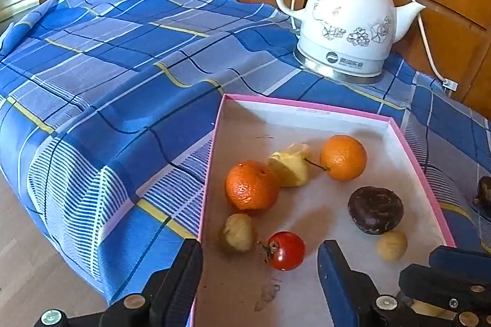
Prompt: What distance separates the small tan fruit at <238, 233> from the camera in centimeters? Roughly is fine.
Response: 18

Prompt: Judging by the image, how wide do you think the small tan fruit at <238, 233> is in centimeters? Roughly is fine.
Response: 2

Prompt: Distance of the blue checked cloth at <118, 137> relative to the dark round fruit at <375, 210> in centimeters? Roughly is fine.
Response: 24

